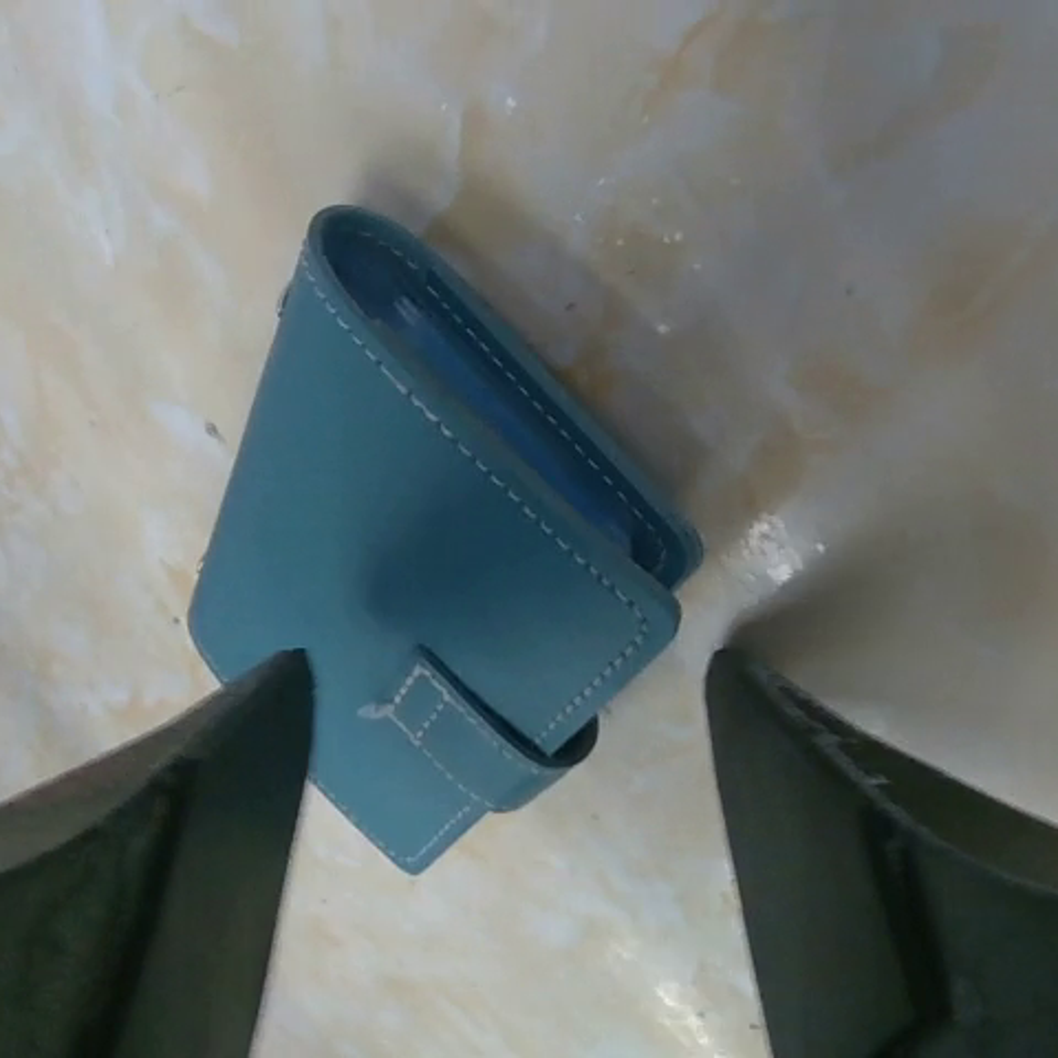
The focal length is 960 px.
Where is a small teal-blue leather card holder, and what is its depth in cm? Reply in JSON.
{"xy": [450, 545], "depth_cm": 13.8}
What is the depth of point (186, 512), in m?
0.219
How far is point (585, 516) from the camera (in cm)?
12.5
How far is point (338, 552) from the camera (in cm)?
15.6
